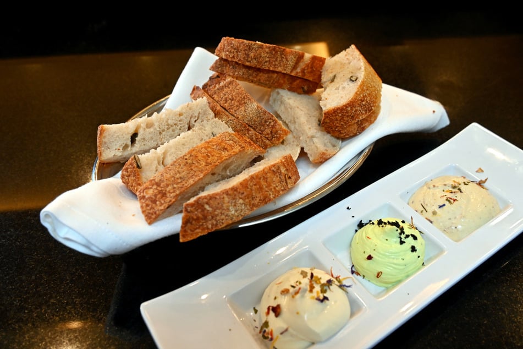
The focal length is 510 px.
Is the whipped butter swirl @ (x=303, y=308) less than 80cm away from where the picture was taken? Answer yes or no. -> Yes.
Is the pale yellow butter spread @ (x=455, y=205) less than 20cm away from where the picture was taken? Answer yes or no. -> No.
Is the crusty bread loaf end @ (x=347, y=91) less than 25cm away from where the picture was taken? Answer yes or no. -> No.
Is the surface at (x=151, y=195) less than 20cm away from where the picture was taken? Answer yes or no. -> No.
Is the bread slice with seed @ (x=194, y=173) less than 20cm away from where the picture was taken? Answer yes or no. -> No.
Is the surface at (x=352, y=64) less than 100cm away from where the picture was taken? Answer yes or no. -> Yes.
